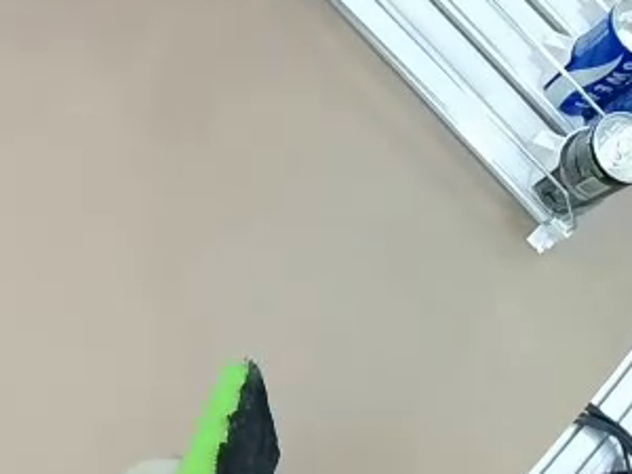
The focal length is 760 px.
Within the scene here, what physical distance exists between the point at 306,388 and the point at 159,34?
30.3 centimetres

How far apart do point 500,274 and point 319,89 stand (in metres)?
0.21

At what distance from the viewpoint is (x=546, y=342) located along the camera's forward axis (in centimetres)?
59.7

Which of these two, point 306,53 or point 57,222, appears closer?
point 57,222

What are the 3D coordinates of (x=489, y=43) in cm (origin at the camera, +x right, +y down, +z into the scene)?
(14.8, -16.6, 62.8)

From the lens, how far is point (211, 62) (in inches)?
23.69

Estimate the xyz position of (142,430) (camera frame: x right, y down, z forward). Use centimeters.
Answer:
(-13.1, 14.5, 54.9)

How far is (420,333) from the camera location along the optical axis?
0.59m

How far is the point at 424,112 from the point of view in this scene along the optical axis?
616 millimetres

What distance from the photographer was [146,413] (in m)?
0.55

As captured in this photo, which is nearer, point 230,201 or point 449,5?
point 230,201

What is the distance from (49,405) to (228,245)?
0.18 metres

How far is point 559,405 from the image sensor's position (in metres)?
0.59

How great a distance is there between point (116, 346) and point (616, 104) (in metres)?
0.43

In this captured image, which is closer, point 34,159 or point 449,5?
point 34,159

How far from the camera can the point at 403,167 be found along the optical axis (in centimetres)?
60.7

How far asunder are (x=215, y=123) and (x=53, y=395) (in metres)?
0.24

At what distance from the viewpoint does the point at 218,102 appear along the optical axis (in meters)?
0.60

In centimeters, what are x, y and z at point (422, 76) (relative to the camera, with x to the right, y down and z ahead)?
(8.6, -13.1, 61.3)

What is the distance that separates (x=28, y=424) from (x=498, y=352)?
36.8 cm

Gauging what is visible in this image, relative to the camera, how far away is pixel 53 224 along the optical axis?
1.856ft
